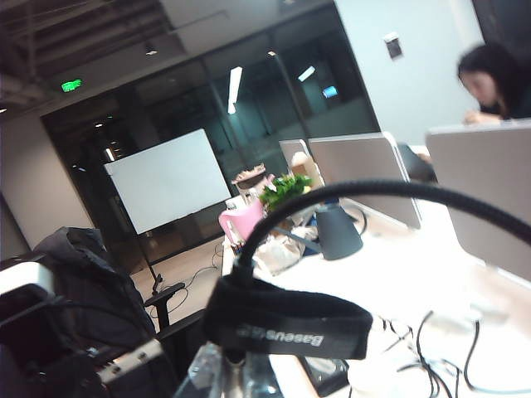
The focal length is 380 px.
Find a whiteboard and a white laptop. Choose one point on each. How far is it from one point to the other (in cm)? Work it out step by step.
Whiteboard: at (168, 182), depth ≈ 446.9 cm
White laptop: at (482, 162), depth ≈ 74.6 cm
Offset in the image plane ≈ 162.2 cm
Depth offset = 446.9 - 74.6 = 372.3 cm
Distance = sqrt(offset in the image plane^2 + depth offset^2) = sqrt(162.2^2 + 372.3^2) = 406.1 cm
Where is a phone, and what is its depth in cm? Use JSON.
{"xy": [327, 373], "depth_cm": 72.5}
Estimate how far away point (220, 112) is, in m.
5.55
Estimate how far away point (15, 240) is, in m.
5.06
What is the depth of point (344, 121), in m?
5.54
